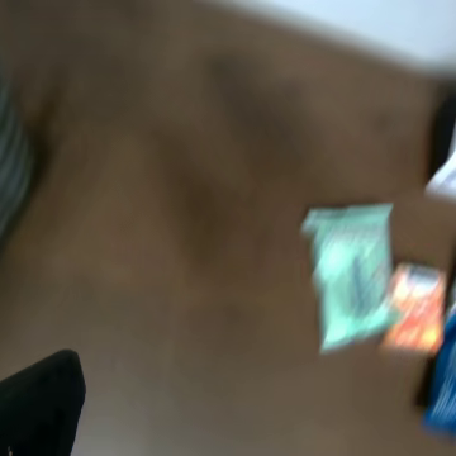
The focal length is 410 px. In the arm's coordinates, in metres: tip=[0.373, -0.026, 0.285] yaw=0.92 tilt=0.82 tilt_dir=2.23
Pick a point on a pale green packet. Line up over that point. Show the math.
Pale green packet: pixel (347, 229)
Going straight down, the gripper lands at: (184, 370)
Gap right in the picture ~ 0.156 m
Gap up in the picture ~ 0.142 m
Picture right, in the arm's axes = (cos(yaw), sin(yaw)) = (cos(0.92), sin(0.92)) = (0.606, 0.796)
Picture up, in the arm's axes = (-sin(yaw), cos(yaw)) = (-0.796, 0.606)
Move = gap right * picture right + gap up * picture up = 0.156 * (0.606, 0.796) + 0.142 * (-0.796, 0.606) = (-0.018, 0.210) m
Goal = tip + move = (0.373, -0.026) + (-0.018, 0.210) = (0.355, 0.184) m
Length of the move = sqrt((-0.018)**2 + 0.210**2) = 0.211 m
Lined up already (within 0.02 m)? 0.211 >= 0.02, so no
